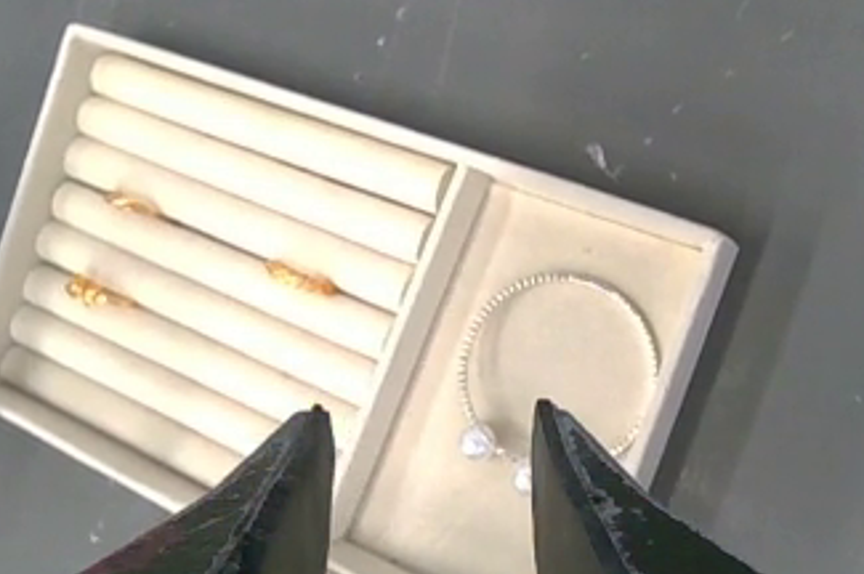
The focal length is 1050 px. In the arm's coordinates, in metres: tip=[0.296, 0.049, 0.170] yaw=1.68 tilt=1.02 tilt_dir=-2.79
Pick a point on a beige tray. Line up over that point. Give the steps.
Beige tray: pixel (432, 524)
Where the gripper would land: (638, 418)
Error right in the image ≈ -0.064 m
Error up in the image ≈ -0.033 m
Image right, in the arm's axes = (cos(yaw), sin(yaw)) = (cos(1.68), sin(1.68)) = (-0.109, 0.994)
Image up, in the arm's axes = (-sin(yaw), cos(yaw)) = (-0.994, -0.109)
Move = error right × image right + error up × image up = -0.064 × (-0.109, 0.994) + (-0.033) × (-0.994, -0.109) = (0.040, -0.060) m
Target = tip + move = (0.296, 0.049) + (0.040, -0.060) = (0.336, -0.011) m
Length of the move = √(0.040² + (-0.060)²) = 0.072 m
Lined up to begin with (within 0.02 m)? 0.072 ≥ 0.02, so no
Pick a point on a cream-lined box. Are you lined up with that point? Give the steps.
Cream-lined box: pixel (229, 256)
Where the gripper would land: (638, 418)
Error right in the image ≈ -0.129 m
Error up in the image ≈ 0.050 m
Image right, in the arm's axes = (cos(yaw), sin(yaw)) = (cos(1.68), sin(1.68)) = (-0.109, 0.994)
Image up, in the arm's axes = (-sin(yaw), cos(yaw)) = (-0.994, -0.109)
Move = error right × image right + error up × image up = -0.129 × (-0.109, 0.994) + 0.050 × (-0.994, -0.109) = (-0.036, -0.134) m
Target = tip + move = (0.296, 0.049) + (-0.036, -0.134) = (0.260, -0.085) m
Length of the move = √((-0.036)² + (-0.134)²) = 0.139 m
Lined up (within 0.02 m)? 0.139 ≥ 0.02, so no
